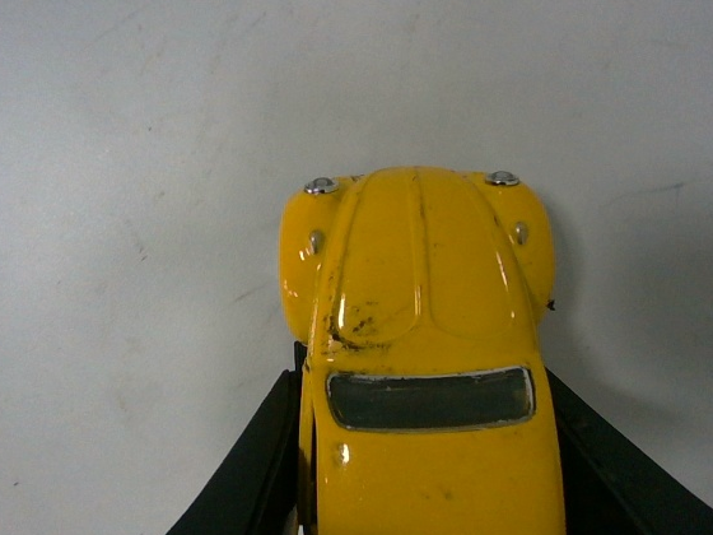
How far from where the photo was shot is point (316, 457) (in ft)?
0.240

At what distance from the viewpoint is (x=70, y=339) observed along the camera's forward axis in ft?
0.356

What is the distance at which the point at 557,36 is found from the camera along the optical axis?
0.109 m

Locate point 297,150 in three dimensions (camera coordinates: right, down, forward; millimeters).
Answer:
(-13, -25, 108)

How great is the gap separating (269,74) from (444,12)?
1.58 inches

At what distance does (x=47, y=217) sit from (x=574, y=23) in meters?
0.121

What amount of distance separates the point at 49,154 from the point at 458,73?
3.56 inches

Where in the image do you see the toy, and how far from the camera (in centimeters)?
(425,342), 7.7 centimeters

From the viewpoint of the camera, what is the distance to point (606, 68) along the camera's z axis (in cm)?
11.0

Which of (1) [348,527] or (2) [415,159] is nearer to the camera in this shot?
(1) [348,527]

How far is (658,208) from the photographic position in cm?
11.0

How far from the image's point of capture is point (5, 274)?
0.357 ft

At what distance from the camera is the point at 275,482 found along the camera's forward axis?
0.069 m

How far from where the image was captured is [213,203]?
108 millimetres

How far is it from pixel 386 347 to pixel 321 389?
12 millimetres

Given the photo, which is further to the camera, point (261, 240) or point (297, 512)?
point (261, 240)

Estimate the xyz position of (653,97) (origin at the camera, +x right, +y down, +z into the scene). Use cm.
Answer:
(6.4, -3.7, 11.0)
